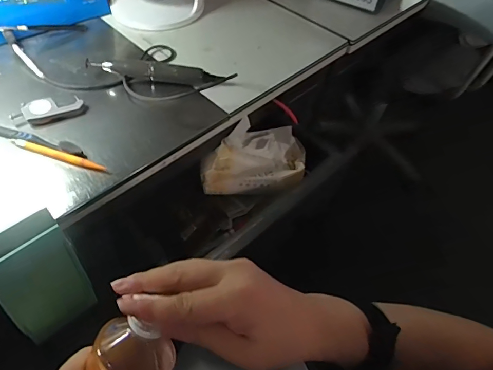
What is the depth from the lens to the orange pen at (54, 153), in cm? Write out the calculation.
Opposite edges: (13, 142), (107, 170)
Actual size parallel to the image plane ≈ 12.5 cm
Size in the image = √((107 − 13)² + (170 − 142)²) = 98 px
Focal length ≈ 400 px
Distance = focal length × actual size ÷ size in the image = 400 × 12.5 ÷ 98 = 51.0 cm
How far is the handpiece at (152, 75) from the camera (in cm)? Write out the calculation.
Opposite edges: (86, 61), (232, 78)
Actual size parallel to the image plane ≈ 22.2 cm
Size in the image = √((232 − 86)² + (78 − 61)²) = 147 px
Distance = focal length × actual size ÷ size in the image = 400 × 22.2 ÷ 147 = 60.4 cm
